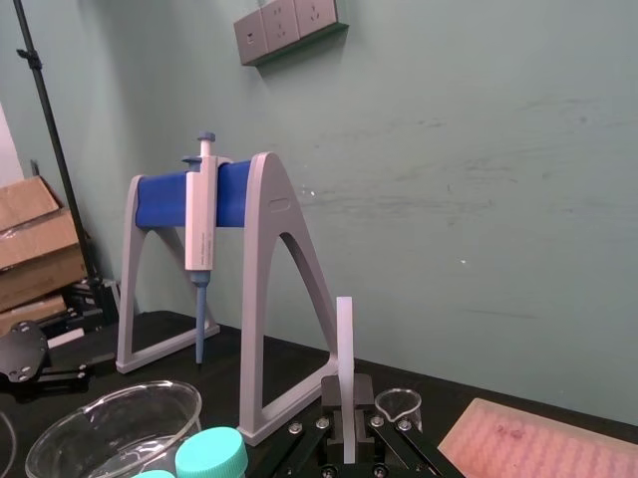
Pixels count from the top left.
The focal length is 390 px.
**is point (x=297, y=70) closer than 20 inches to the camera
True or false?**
False.

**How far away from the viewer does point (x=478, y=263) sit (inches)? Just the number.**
25.9

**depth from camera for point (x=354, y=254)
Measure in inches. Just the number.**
32.3

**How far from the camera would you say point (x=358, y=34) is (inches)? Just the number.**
27.3

